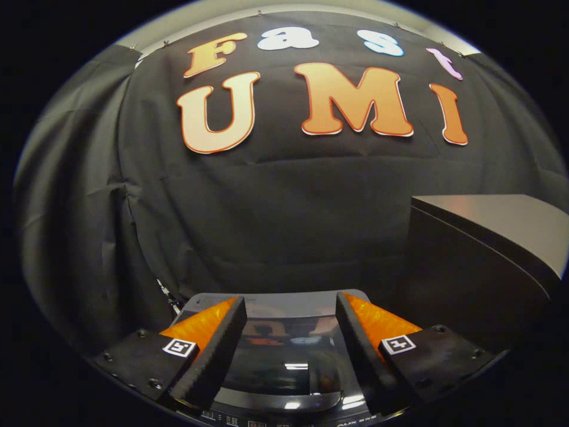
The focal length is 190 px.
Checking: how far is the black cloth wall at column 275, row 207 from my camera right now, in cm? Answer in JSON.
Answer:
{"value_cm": 62.1}
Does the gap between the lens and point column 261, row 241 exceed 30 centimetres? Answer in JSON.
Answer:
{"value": true}
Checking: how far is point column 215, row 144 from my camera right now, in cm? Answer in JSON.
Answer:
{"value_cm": 59.2}
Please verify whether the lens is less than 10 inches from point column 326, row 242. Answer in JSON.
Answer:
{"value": false}
